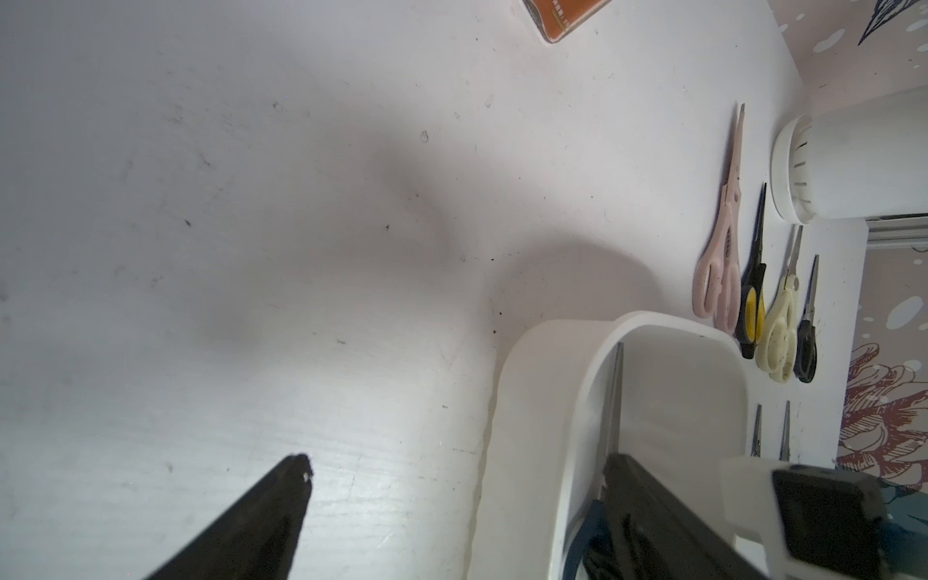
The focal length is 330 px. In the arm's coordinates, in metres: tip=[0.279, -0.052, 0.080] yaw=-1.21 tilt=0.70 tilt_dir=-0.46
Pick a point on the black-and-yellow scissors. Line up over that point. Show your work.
Black-and-yellow scissors: at (752, 315)
Where the gripper would land: (382, 395)
Gap right in the picture ≈ 0.382 m
Gap up in the picture ≈ 0.014 m
Picture right, in the arm's axes = (cos(yaw), sin(yaw)) = (cos(-1.21), sin(-1.21)) = (0.353, -0.936)
Picture up, in the arm's axes = (-sin(yaw), cos(yaw)) = (0.936, 0.353)
Move = gap right · picture right + gap up · picture up = 0.382 · (0.353, -0.936) + 0.014 · (0.936, 0.353) = (0.148, -0.353) m
New position = tip + move = (0.279, -0.052) + (0.148, -0.353) = (0.427, -0.405) m
Length of the move = √(0.148² + (-0.353)²) = 0.383 m
Lined up before the move (within 0.02 m)? 0.383 ≥ 0.02, so no
